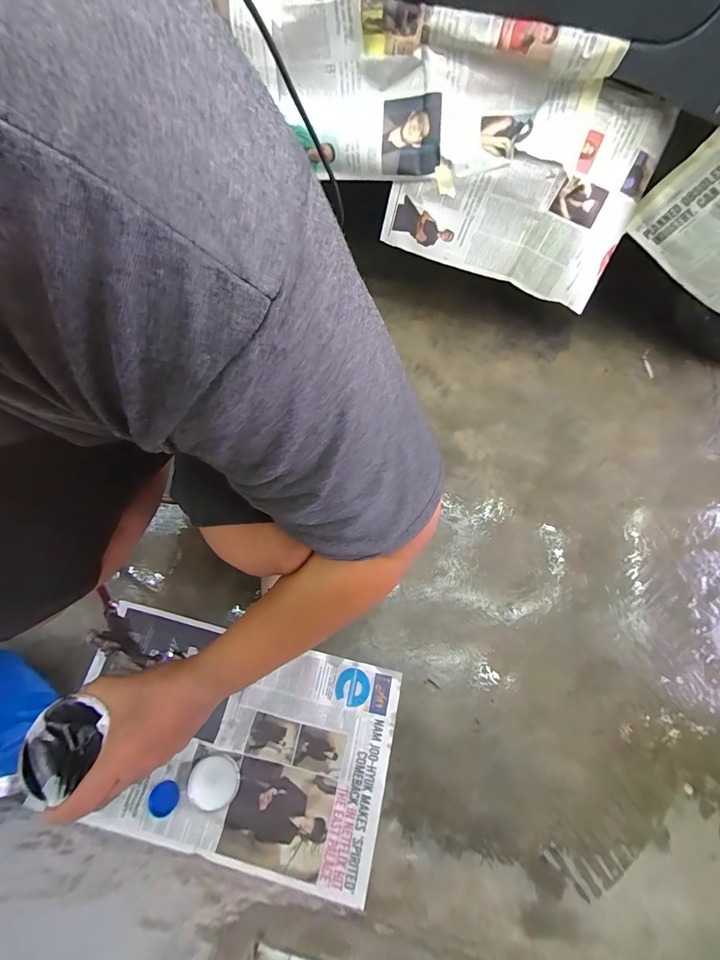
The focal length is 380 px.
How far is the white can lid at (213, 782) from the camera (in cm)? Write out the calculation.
Opposite edges: (213, 753), (213, 812)
True size ≈ 9.5 cm
Size in pixels = 812 − 753 = 59 px
Distance from the camera = focal length × true size ÷ size in pixels = 380 × 9.5 ÷ 59 = 61.2 cm
